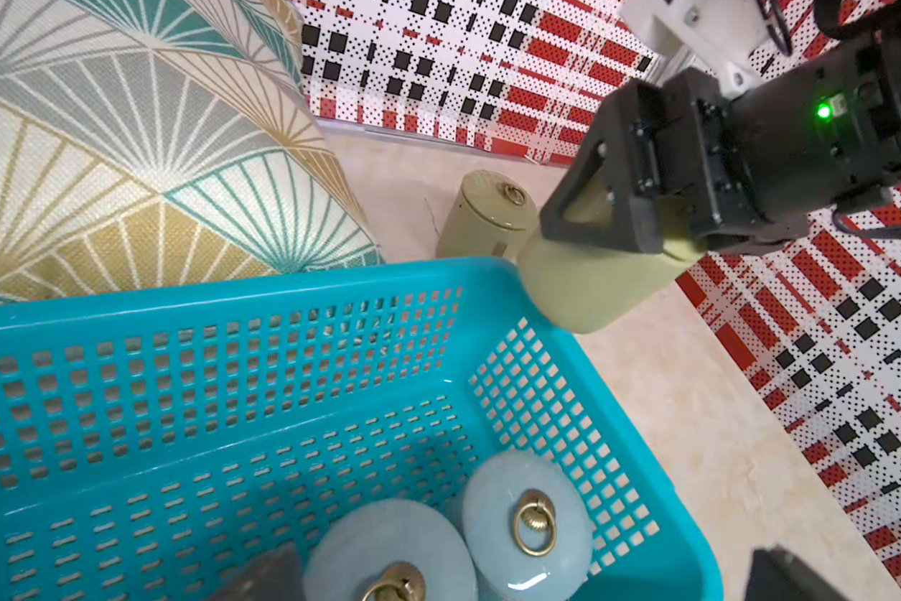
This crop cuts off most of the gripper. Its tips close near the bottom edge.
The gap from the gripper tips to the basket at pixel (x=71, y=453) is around 273 millimeters.
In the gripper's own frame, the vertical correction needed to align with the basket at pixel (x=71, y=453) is 86 millimeters down.
